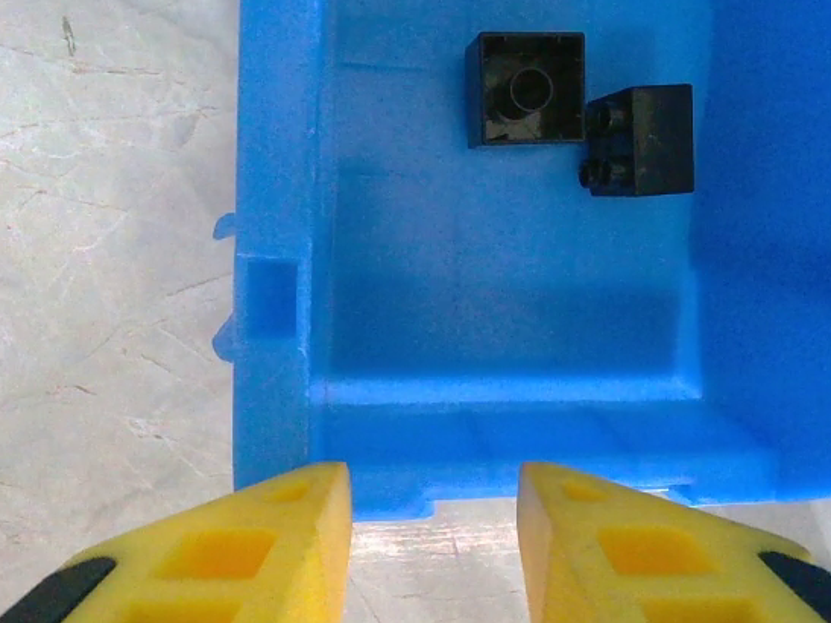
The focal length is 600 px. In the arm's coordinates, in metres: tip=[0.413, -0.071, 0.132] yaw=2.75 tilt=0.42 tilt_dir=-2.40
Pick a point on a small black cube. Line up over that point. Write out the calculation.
Small black cube: at (526, 76)
Where the gripper would land: (372, 352)
Error right in the image ≈ 0.045 m
Error up in the image ≈ 0.085 m
Image right, in the arm's axes = (cos(yaw), sin(yaw)) = (cos(2.75), sin(2.75)) = (-0.924, 0.382)
Image up, in the arm's axes = (-sin(yaw), cos(yaw)) = (-0.382, -0.924)
Move = error right × image right + error up × image up = 0.045 × (-0.924, 0.382) + 0.085 × (-0.382, -0.924) = (-0.074, -0.061) m
New position = tip + move = (0.413, -0.071) + (-0.074, -0.061) = (0.339, -0.132) m
Length of the move = √((-0.074)² + (-0.061)²) = 0.096 m
Lined up before the move (within 0.02 m)? 0.096 ≥ 0.02, so no
